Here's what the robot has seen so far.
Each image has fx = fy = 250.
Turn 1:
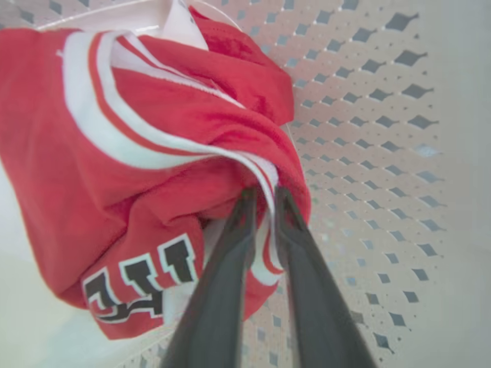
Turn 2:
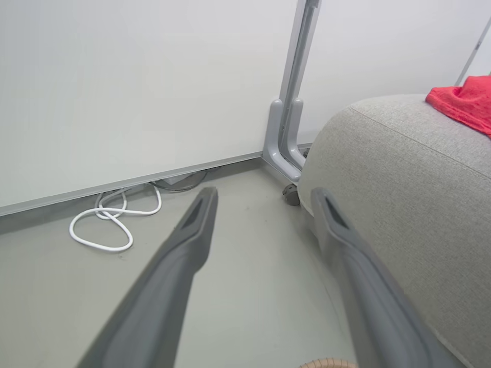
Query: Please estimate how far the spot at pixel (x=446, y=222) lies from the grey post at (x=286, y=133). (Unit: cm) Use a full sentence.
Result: distance from the spot at pixel (x=446, y=222) to the grey post at (x=286, y=133) is roughly 53.2 cm
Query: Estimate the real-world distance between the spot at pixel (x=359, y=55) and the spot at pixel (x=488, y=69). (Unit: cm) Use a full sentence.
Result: As the crow flies, the spot at pixel (x=359, y=55) to the spot at pixel (x=488, y=69) is 92.0 cm.
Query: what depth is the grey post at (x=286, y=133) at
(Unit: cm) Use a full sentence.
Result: The z-distance from the camera to the grey post at (x=286, y=133) is 75.6 cm.
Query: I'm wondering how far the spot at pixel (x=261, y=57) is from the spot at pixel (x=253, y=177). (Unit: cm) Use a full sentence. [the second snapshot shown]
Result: The spot at pixel (x=261, y=57) lies at a distance from the spot at pixel (x=253, y=177) of about 34.6 cm.
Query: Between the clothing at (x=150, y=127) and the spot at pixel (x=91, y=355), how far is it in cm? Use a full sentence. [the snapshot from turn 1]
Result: The 3D distance between the spot at pixel (x=91, y=355) and the clothing at (x=150, y=127) comes to 17.1 cm.
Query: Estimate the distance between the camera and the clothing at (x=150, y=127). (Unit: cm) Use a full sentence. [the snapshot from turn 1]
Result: The camera's distance to the clothing at (x=150, y=127) comes out to 8.8 cm.
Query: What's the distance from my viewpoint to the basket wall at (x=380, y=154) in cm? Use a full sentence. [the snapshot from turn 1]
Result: The z-distance from the camera to the basket wall at (x=380, y=154) is 11.0 cm.
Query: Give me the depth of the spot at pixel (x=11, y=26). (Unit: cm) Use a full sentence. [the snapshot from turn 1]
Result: The distance from the camera to the spot at pixel (x=11, y=26) is 10.6 cm.
